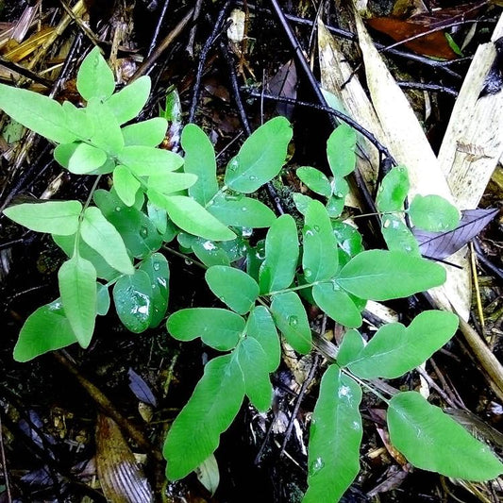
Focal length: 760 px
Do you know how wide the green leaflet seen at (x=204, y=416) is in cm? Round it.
2 cm
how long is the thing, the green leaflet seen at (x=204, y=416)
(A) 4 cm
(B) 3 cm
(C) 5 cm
C
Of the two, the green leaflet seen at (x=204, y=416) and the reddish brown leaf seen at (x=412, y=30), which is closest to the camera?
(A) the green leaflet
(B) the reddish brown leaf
A
